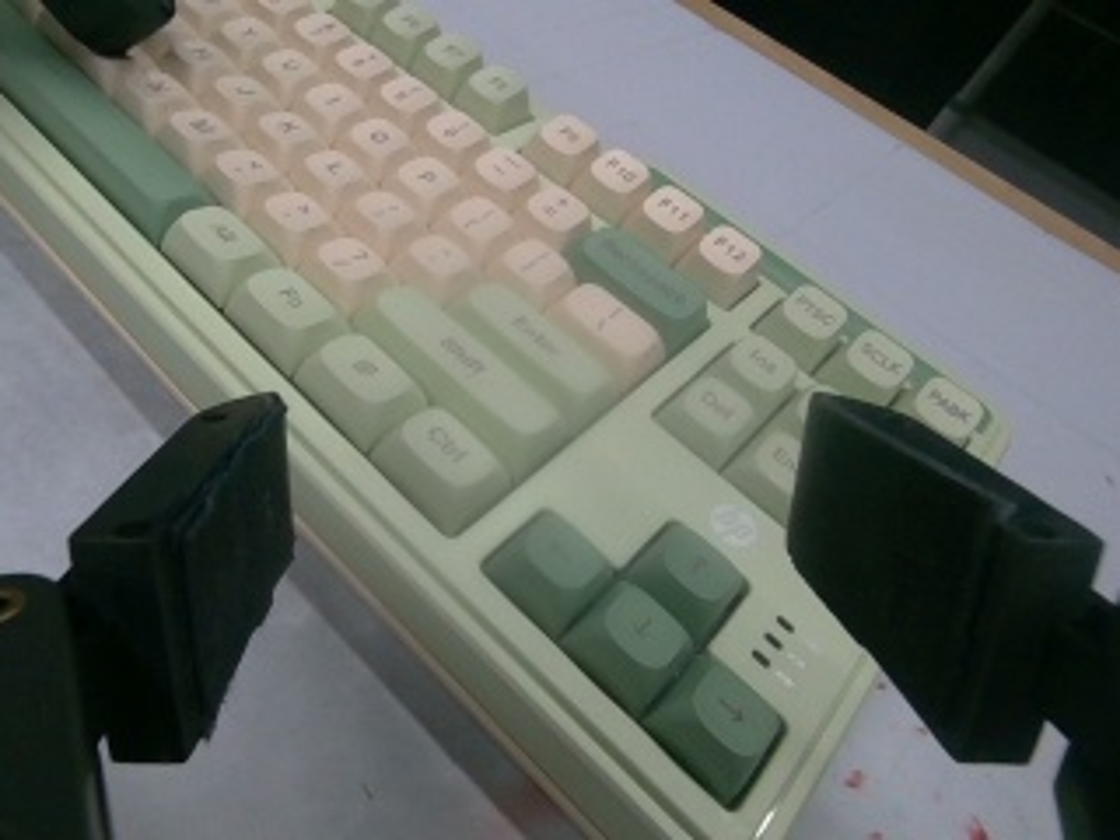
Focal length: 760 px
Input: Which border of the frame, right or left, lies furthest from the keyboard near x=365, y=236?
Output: right
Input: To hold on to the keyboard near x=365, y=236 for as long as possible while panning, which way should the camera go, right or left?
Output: left
